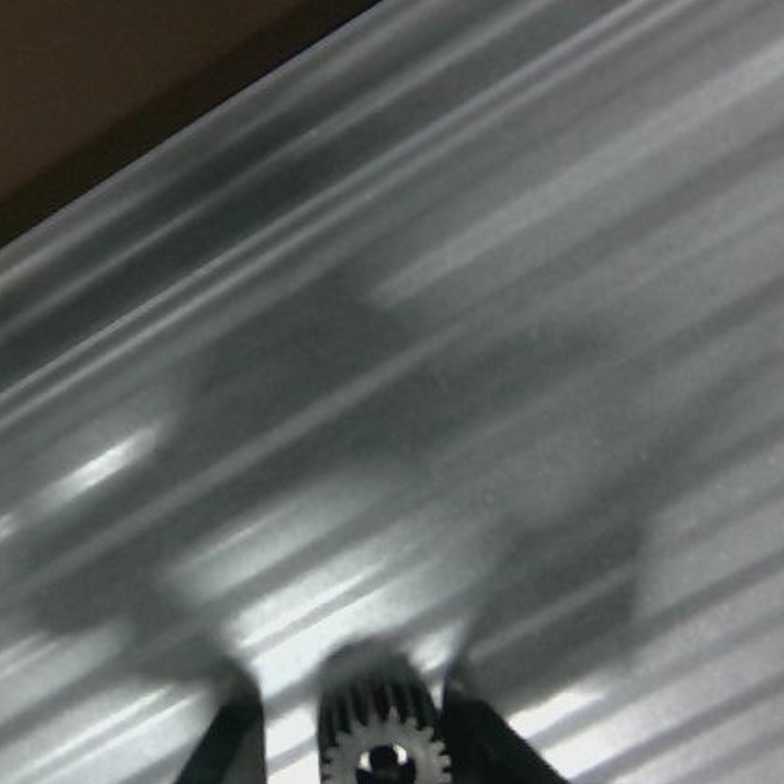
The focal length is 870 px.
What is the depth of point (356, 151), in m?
0.134
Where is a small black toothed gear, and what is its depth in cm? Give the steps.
Pixel: (382, 753)
Endpoints: (319, 751), (436, 720)
Apparent span = √((436 − 319)² + (751 − 720)²) = 121 px
True span ≈ 2.0 cm
Depth = focal length × true span / apparent span = 870 × 2.0 / 121 = 14.4 cm
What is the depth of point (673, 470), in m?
0.144
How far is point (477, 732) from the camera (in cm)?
14.1
